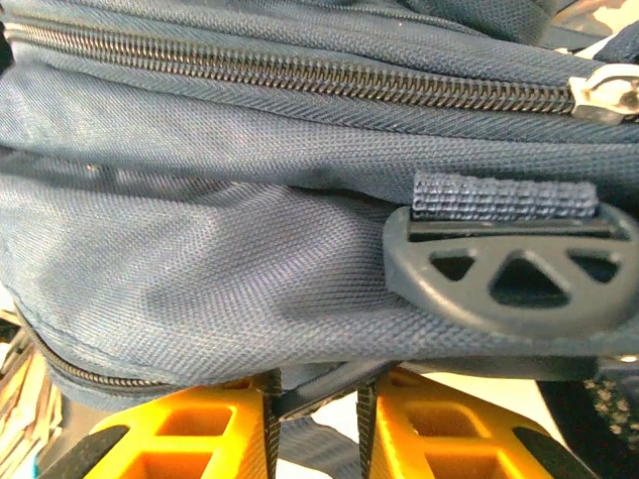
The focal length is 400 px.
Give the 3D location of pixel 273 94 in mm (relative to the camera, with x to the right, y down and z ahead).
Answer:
(-9, -28, 77)

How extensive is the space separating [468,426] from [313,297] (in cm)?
3.4

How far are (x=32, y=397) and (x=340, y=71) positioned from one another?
2.783ft

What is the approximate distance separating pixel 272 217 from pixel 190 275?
0.018 meters

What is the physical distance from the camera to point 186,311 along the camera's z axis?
0.068 meters

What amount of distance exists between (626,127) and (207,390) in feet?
0.293

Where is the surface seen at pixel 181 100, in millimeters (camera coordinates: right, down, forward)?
(-28, -29, 81)

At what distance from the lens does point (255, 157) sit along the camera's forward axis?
3.05 inches

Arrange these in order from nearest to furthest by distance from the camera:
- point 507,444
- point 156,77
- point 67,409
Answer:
point 507,444, point 156,77, point 67,409

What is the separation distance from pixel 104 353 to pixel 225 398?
2.3cm

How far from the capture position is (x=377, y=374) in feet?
0.241

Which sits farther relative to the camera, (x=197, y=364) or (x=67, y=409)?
(x=67, y=409)

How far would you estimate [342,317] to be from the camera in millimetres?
65

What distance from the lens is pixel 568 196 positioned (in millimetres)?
61

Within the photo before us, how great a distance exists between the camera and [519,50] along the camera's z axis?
0.075 m

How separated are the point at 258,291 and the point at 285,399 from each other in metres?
0.027

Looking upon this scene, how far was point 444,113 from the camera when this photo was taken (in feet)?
0.247

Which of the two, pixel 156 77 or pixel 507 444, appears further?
pixel 156 77

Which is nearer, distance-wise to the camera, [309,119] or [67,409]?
[309,119]

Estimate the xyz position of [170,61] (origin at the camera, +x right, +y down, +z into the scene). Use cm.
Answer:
(-3.0, -3.5, 7.8)

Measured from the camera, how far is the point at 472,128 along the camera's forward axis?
7.4 cm

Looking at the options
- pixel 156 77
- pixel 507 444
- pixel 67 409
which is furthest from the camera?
pixel 67 409

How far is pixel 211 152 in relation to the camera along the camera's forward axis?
0.078 m
